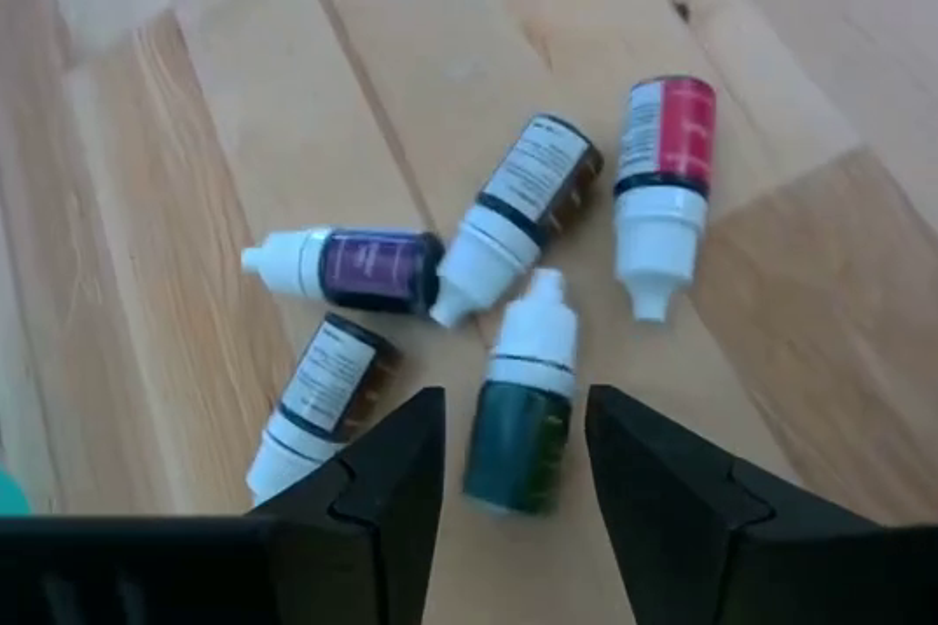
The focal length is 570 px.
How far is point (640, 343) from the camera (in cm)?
11.8
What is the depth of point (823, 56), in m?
0.121
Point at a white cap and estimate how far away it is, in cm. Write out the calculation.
Position in the image: (661, 212)
Endpoints: (650, 321), (663, 185)
Span in the image = √((663 − 650)² + (321 − 185)²) = 137 px
Real span ≈ 2.6 cm
Depth = focal length × real span ÷ span in the image = 570 × 2.6 ÷ 137 = 10.8 cm
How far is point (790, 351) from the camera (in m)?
0.111
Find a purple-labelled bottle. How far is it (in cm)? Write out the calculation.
Position in the image: (357, 267)
Endpoints: (339, 304), (343, 229)
Span in the image = √((343 − 339)² + (304 − 229)²) = 75 px
Real span ≈ 1.7 cm
Depth = focal length × real span ÷ span in the image = 570 × 1.7 ÷ 75 = 12.9 cm
